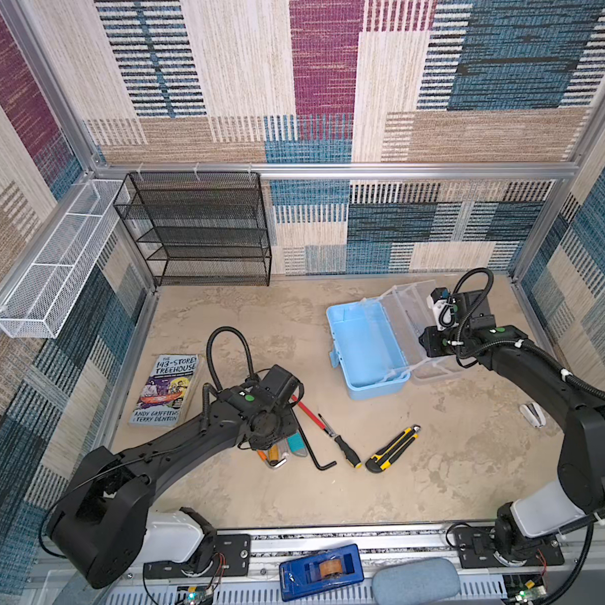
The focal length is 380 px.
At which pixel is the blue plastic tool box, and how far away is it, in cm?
(368, 350), 104.8 cm
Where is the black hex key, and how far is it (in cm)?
(320, 466), 85.6 cm
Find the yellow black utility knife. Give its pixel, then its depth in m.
(382, 459), 0.857 m
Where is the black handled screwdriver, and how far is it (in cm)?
(352, 457), 85.2 cm
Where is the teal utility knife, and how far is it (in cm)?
(297, 445), 88.6 cm
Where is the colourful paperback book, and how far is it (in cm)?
(164, 400), 94.1 cm
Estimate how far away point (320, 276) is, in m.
1.276
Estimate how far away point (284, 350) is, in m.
1.064
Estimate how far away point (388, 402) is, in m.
0.945
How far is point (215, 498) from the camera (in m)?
0.820
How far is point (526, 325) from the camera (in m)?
1.112
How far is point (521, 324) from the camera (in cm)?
111.8
